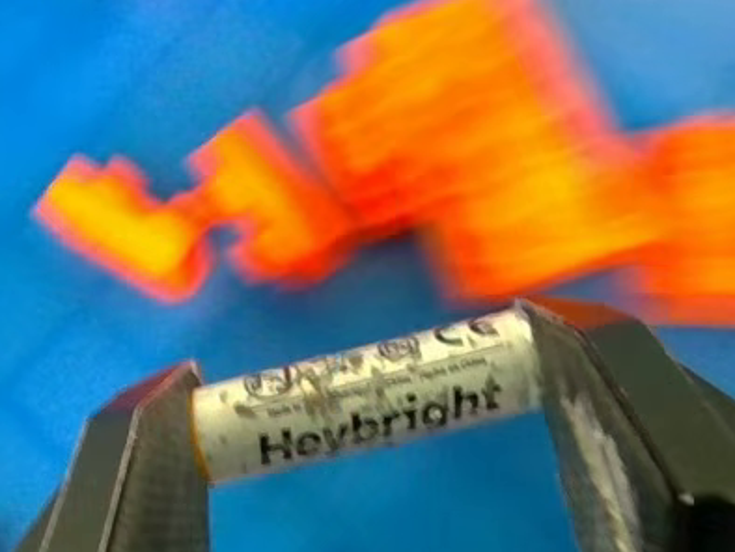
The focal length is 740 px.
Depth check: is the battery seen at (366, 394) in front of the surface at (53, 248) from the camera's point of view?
Yes
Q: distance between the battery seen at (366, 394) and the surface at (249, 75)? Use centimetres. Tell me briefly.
The estimated distance from the surface at (249, 75) to the battery seen at (366, 394) is 10.8 cm.
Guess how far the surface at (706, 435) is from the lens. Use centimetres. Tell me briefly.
From the viewpoint of this photo, the surface at (706, 435) is 6.9 cm away.
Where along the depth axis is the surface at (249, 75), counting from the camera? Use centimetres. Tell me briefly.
The camera is separated from the surface at (249, 75) by 17.7 cm.
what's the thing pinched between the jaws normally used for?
powering small electronic devices
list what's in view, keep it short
gripper jaws, white battery, blurry orange shape, blue background
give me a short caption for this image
Gripper holding a worn Heybright battery
